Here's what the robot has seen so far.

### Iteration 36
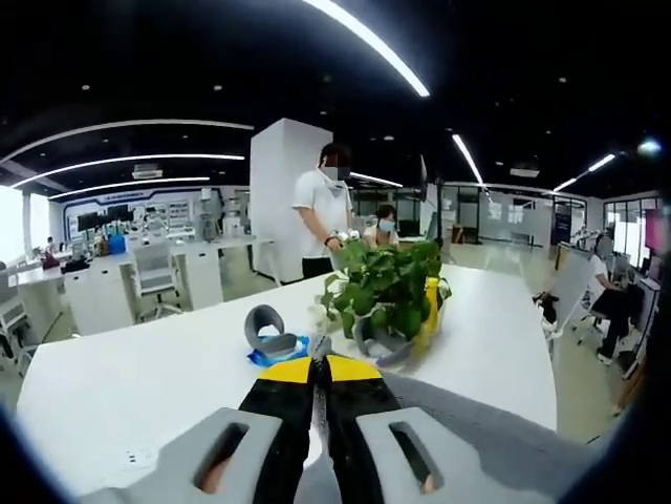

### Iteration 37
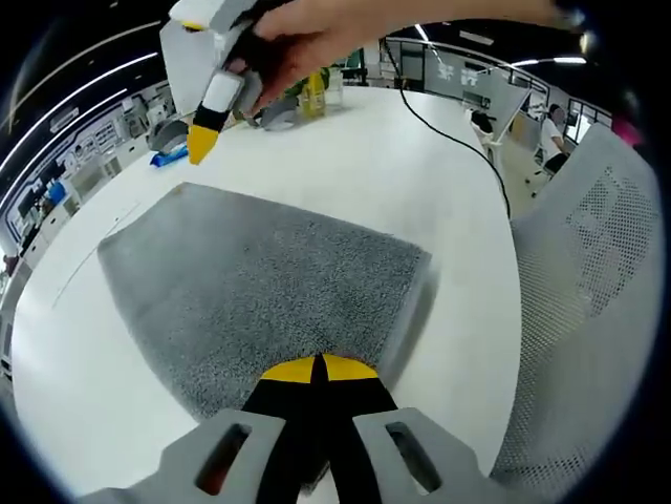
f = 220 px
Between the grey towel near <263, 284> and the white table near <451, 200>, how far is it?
0.22 m.
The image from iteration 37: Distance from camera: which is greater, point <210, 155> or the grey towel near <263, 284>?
Point <210, 155>.
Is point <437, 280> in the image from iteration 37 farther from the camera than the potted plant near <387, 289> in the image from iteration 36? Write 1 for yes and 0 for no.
0
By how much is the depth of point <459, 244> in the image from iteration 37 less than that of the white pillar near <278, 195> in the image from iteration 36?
2.98 m.
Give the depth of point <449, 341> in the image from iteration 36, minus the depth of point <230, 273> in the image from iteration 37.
0.42 m.
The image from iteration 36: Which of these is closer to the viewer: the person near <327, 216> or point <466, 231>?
The person near <327, 216>.
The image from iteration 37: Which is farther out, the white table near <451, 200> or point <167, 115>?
Point <167, 115>.
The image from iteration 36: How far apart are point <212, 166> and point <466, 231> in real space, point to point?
7.75 m.
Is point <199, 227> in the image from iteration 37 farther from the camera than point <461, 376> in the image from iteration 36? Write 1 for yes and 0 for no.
0
